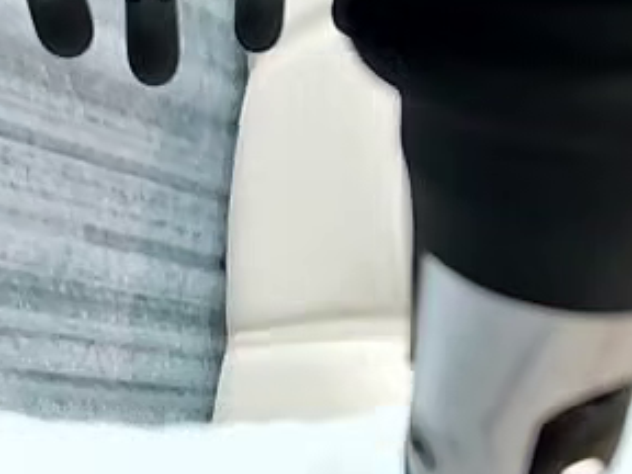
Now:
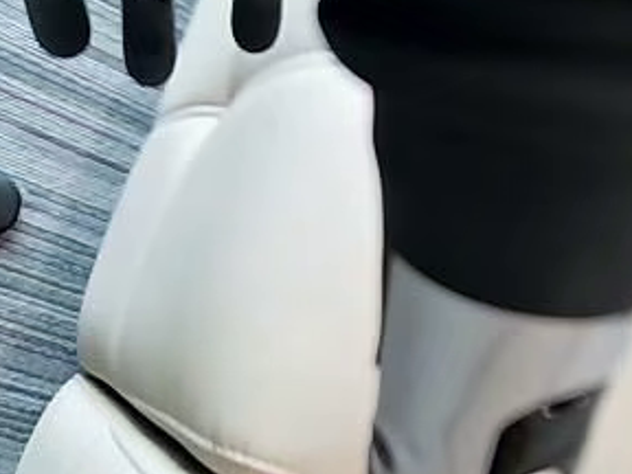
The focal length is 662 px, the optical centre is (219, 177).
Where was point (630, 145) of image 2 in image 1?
on the gripper
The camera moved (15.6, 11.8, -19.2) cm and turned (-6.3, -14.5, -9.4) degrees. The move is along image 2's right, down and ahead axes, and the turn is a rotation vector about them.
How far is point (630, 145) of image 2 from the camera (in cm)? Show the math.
Match in image 1: it moves with the camera, so can't triangulate
Depth by eye ≈ 5.3 cm
